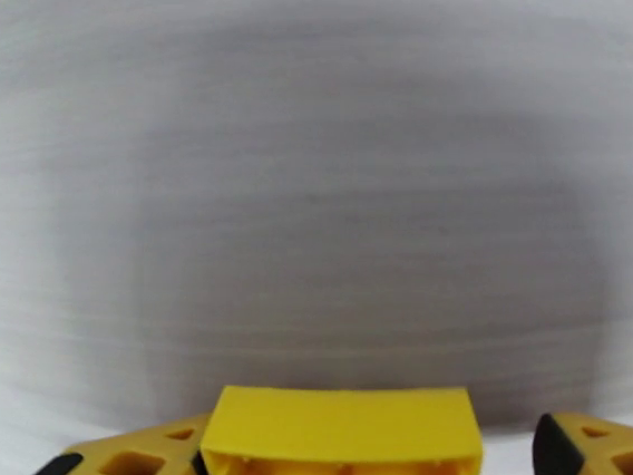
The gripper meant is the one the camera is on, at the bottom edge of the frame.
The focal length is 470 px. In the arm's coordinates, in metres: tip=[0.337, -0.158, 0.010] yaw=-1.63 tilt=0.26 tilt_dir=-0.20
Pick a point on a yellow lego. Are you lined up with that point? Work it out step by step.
Yellow lego: pixel (319, 471)
Spot straight below the gripper: (383, 452)
Error right in the image ≈ -0.012 m
Error up in the image ≈ 0.013 m (as if seen from straight overhead; perspective puts the point's pixel below the landing spot)
Image right, in the arm's axes = (cos(yaw), sin(yaw)) = (cos(-1.63), sin(-1.63)) = (-0.059, -0.998)
Image up, in the arm's axes = (-sin(yaw), cos(yaw)) = (0.998, -0.059)
Move = error right * image right + error up * image up = -0.012 * (-0.059, -0.998) + 0.013 * (0.998, -0.059) = (0.014, 0.011) m
Goal = tip + move = (0.337, -0.158) + (0.014, 0.011) = (0.351, -0.147) m
Length of the move = sqrt(0.014^2 + 0.011^2) = 0.018 m
Lined up (within 0.02 m)? 0.018 < 0.02, so yes
